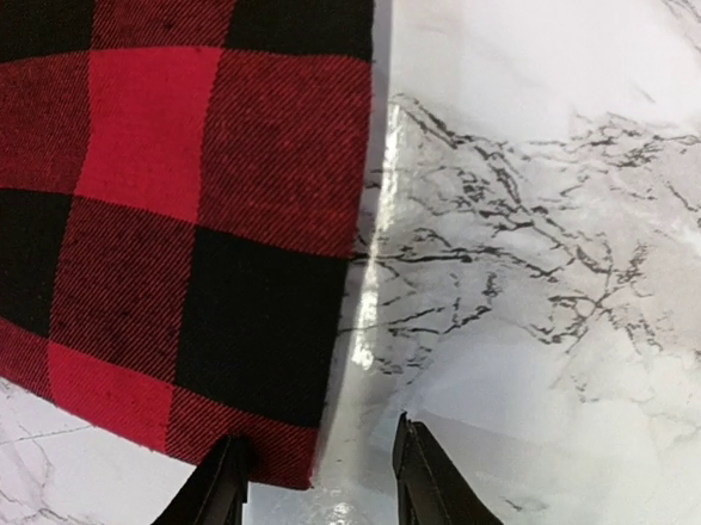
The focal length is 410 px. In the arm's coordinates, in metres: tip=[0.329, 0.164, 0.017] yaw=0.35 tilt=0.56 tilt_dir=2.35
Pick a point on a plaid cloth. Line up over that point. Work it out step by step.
Plaid cloth: at (149, 164)
Going straight down, the gripper lands at: (313, 453)
Gap right in the picture: about -0.036 m
Gap up in the picture: about 0.072 m
Picture right, in the arm's axes = (cos(yaw), sin(yaw)) = (cos(0.35), sin(0.35)) = (0.939, 0.343)
Picture up, in the arm's axes = (-sin(yaw), cos(yaw)) = (-0.343, 0.939)
Move = gap right * picture right + gap up * picture up = -0.036 * (0.939, 0.343) + 0.072 * (-0.343, 0.939) = (-0.058, 0.055) m
New position = tip + move = (0.329, 0.164) + (-0.058, 0.055) = (0.271, 0.219) m
Distance to move = sqrt((-0.058)^2 + 0.055^2) = 0.080 m
Lined up before the move (within 0.02 m)? 0.080 >= 0.02, so no
